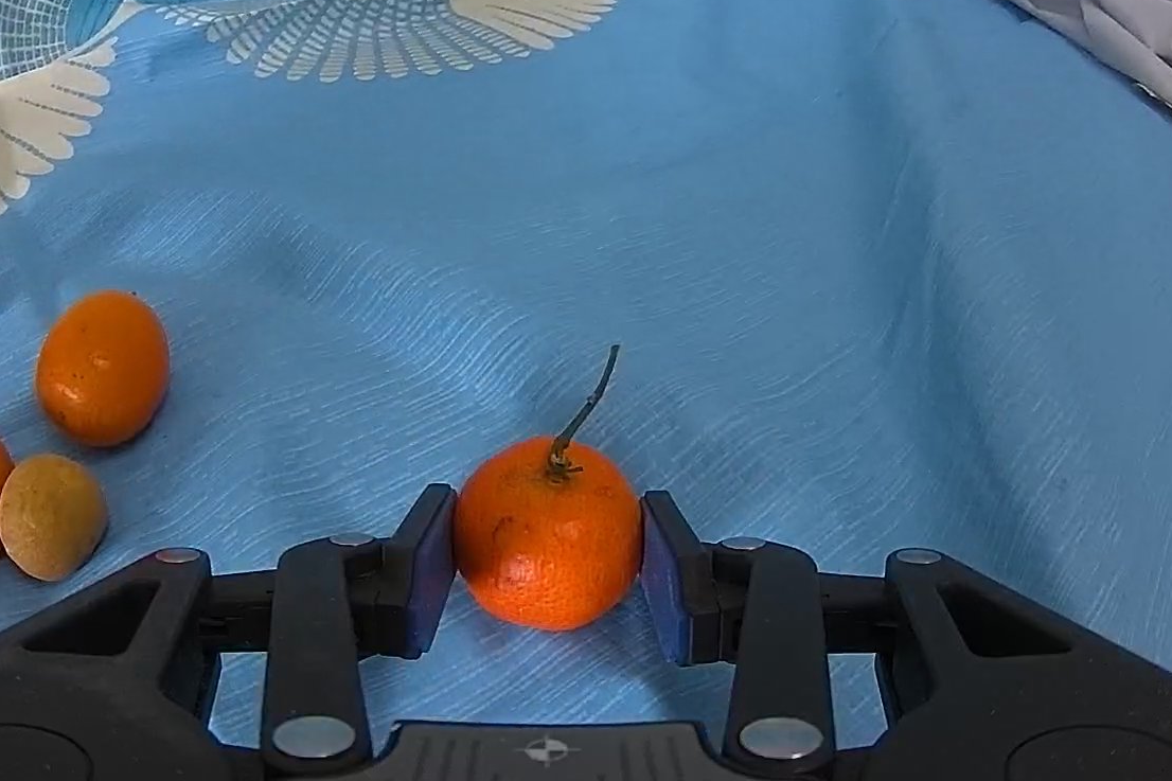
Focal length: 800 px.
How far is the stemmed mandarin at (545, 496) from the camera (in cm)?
13.1
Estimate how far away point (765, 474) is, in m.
0.17
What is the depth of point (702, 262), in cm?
24.0
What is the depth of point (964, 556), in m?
0.15
